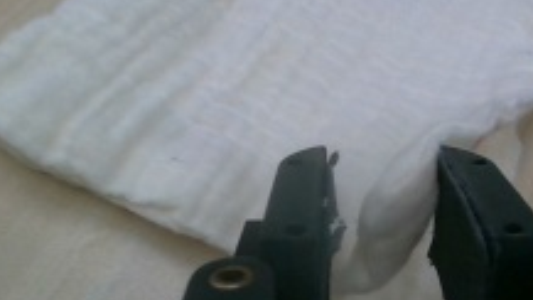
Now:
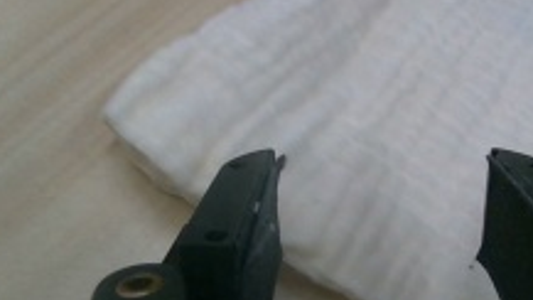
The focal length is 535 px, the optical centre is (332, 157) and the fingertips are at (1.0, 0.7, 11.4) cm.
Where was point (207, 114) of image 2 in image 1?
[59, 90]
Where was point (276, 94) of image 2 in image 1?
[132, 66]
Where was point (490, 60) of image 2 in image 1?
[357, 16]
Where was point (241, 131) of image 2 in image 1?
[97, 103]
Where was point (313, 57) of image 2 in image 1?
[171, 28]
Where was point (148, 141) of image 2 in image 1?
out of view
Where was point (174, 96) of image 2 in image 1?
[25, 75]
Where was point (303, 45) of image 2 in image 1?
[160, 17]
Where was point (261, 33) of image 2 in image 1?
[115, 8]
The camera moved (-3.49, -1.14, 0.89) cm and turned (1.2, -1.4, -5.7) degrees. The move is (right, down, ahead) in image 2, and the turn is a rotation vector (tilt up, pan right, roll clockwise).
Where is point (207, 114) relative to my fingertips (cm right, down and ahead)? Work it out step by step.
Same point in image 1: (59, 90)
Lens distortion: small
With the camera's turn undone = (59, 90) rotated by (-1.2, 1.4, 5.7) degrees = (83, 76)
Shift in x = 83 - 207 = -124 px
Pixels from centre = 83 - 332 = -249 px
Depth = (focal length * move right - pixels from centre * move ahead) / shift = (535 * (-3.49) - (-249) * 0.89) / (-124) = (-1867.15 - (-221.61)) / (-124) = -1645.54 / (-124) = 13.3 cm
Right of the camera = (x - centre x) * depth / focal length = (207 - 332) * 13.3 / 535 = -3.1 cm
Down from the camera = (y - centre y) * depth / focal length = (114 - 157) * 13.3 / 535 = -1.1 cm
Offset = (right, down, depth) - fingertips = (-3.1, -1.1, 13.3) - (1.0, 0.7, 11.4) = (-4.1, -1.8, 1.9) cm
If I closed now, would that point be between the fingertips? no
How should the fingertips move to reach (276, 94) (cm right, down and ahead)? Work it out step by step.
Same point in image 1: (132, 66)
Lens distortion: small
With the camera's turn undone = (132, 66) rotated by (-1.2, 1.4, 5.7) degrees = (157, 60)
Shift in x = 157 - 276 = -119 px
Pixels from centre = 157 - 332 = -175 px
Depth = (focal length * move right - pixels from centre * move ahead) / shift = (535 * (-3.49) - (-175) * 0.89) / (-119) = (-1867.15 - (-155.75)) / (-119) = -1711.4 / (-119) = 14.4 cm
Right of the camera = (x - centre x) * depth / focal length = (276 - 332) * 14.4 / 535 = -1.5 cm
Down from the camera = (y - centre y) * depth / focal length = (94 - 157) * 14.4 / 535 = -1.7 cm
Offset = (right, down, depth) - fingertips = (-1.5, -1.7, 14.4) - (1.0, 0.7, 11.4) = (-2.5, -2.4, 3.0) cm
If I closed now, would that point be between the fingertips? no
